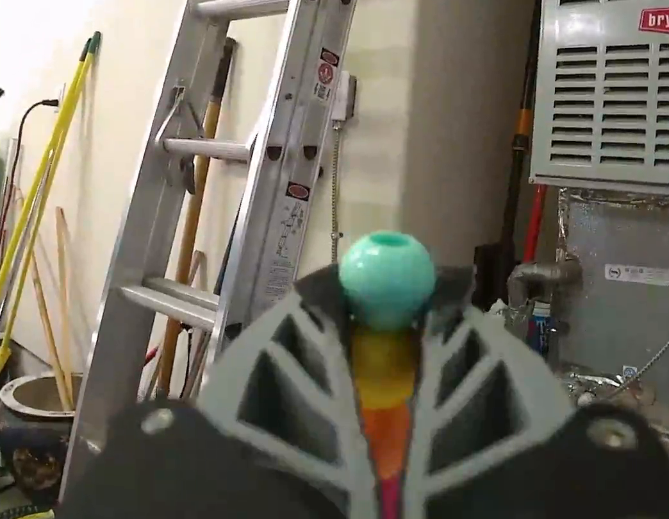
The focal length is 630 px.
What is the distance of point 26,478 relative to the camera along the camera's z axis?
5.869 feet

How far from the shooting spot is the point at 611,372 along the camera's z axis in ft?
4.12

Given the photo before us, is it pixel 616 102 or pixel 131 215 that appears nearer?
pixel 616 102

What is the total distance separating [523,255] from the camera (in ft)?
5.16

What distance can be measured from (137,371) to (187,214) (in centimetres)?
41.6

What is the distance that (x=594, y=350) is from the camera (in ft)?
4.18

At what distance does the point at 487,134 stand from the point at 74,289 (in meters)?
1.50

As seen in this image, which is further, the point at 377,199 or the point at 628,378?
the point at 377,199

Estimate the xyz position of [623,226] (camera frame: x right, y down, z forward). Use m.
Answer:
(0.576, -0.053, 1.207)

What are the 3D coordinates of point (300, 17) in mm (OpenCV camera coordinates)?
(-67, -425, 1063)

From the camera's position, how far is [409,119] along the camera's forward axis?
1318mm

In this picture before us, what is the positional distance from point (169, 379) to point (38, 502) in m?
0.52

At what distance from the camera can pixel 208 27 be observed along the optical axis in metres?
1.35

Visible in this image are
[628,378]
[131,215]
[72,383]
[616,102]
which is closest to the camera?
[616,102]

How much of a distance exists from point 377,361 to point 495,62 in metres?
1.59

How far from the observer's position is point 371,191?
1.38 meters

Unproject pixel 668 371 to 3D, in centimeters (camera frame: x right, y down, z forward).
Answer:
(63.8, 23.2, 117.9)

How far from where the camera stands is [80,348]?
216.1cm

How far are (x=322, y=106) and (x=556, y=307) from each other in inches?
25.83

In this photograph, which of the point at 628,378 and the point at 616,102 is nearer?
the point at 616,102

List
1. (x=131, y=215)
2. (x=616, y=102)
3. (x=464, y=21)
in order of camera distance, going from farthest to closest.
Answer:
1. (x=464, y=21)
2. (x=131, y=215)
3. (x=616, y=102)

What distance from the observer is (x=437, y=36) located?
135.0 centimetres

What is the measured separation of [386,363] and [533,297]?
129.7cm
